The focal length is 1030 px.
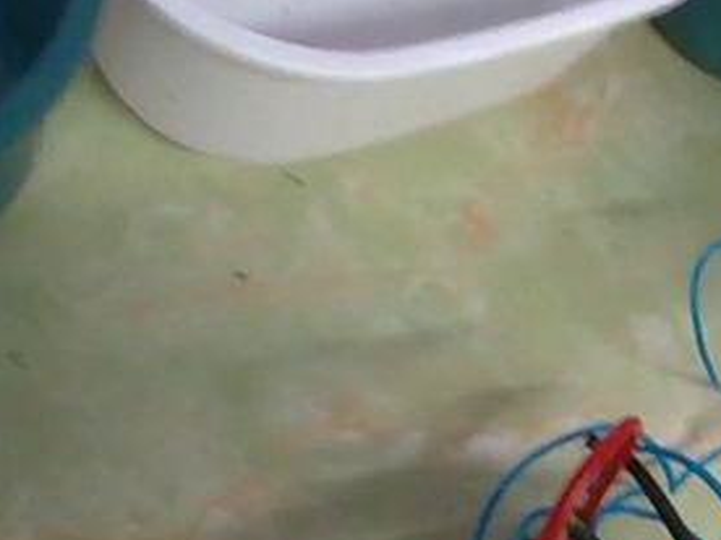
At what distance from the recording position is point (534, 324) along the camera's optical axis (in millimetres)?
261

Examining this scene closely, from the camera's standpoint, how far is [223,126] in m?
0.222

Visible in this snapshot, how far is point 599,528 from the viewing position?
0.799ft

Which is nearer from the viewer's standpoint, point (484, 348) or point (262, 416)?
point (262, 416)

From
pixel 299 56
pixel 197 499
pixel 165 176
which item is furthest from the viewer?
pixel 165 176

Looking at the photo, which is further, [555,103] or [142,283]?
[555,103]

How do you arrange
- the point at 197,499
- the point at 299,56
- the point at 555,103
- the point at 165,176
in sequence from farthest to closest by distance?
the point at 555,103, the point at 165,176, the point at 197,499, the point at 299,56

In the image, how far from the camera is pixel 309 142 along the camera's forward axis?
0.234m

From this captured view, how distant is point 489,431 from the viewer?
0.805 feet

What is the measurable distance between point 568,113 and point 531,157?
0.83 inches

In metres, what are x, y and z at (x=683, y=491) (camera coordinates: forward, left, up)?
(0.255, -0.080, -0.055)

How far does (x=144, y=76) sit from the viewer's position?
8.59 inches

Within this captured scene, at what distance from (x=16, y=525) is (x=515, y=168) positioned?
0.154 meters

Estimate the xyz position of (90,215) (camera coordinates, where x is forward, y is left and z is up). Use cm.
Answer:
(23.4, 6.1, 1.3)

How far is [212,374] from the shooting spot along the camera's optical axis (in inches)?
9.01

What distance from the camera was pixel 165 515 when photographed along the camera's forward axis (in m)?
0.214

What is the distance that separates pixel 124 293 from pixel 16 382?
30 millimetres

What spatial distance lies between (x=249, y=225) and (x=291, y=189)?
1.5cm

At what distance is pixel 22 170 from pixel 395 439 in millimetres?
101

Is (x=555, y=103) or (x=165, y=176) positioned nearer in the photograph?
(x=165, y=176)

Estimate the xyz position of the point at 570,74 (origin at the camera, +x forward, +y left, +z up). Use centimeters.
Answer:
(29.7, -6.1, 5.7)

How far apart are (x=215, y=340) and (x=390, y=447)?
0.153 ft

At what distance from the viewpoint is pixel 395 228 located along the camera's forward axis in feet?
0.848
